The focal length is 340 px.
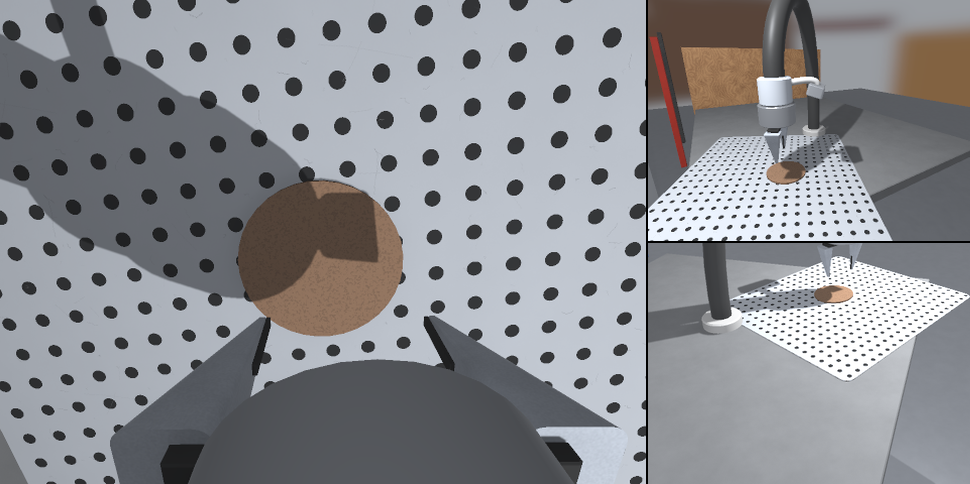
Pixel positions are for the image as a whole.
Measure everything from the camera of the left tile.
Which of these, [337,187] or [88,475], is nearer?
[337,187]

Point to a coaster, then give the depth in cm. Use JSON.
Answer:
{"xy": [320, 258], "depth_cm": 20.7}

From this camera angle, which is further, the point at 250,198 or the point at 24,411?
the point at 24,411

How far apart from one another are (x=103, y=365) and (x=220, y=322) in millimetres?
90

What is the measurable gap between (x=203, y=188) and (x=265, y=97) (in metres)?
0.06

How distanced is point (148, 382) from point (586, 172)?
12.04 inches

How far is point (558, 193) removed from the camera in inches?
7.76

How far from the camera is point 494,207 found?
20.0 cm

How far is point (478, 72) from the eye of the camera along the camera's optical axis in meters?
0.18

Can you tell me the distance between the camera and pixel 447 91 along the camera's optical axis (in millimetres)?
183

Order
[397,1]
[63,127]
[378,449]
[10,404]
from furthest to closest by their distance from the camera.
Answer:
[10,404]
[63,127]
[397,1]
[378,449]

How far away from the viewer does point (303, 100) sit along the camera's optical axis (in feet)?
0.61

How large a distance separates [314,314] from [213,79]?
0.480 ft

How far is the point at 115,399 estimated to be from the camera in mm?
244

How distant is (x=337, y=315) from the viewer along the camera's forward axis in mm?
217

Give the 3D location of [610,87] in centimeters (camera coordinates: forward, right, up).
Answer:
(18.1, 15.0, 8.1)

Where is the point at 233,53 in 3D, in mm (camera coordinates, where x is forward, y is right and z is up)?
(179, -46, 98)

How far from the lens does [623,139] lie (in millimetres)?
188
